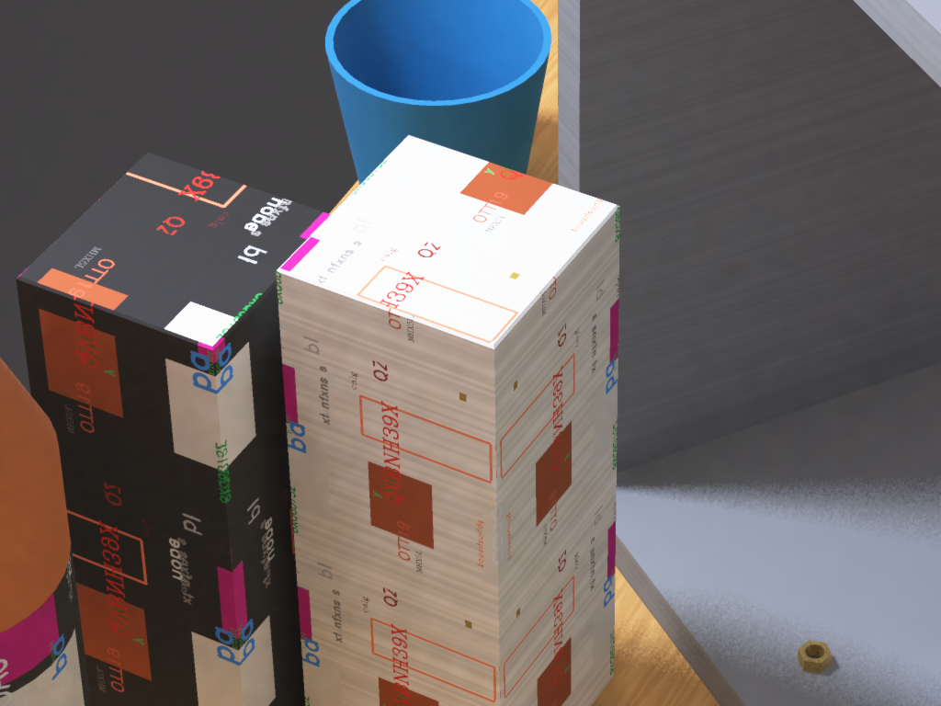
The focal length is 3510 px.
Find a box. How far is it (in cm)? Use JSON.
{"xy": [174, 435], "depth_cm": 104.7}
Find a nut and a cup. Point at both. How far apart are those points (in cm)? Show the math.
Nut: pixel (816, 651), depth ≈ 114.6 cm
Cup: pixel (439, 69), depth ≈ 135.5 cm
Offset across the image ≈ 24.1 cm
Depth offset = 135.5 − 114.6 = 20.9 cm
Distance = √(offset across the image² + depth offset²) = √(24.1² + 20.9²) = 31.9 cm
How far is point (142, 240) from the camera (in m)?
1.053
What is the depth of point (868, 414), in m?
1.238
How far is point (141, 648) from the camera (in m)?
1.119
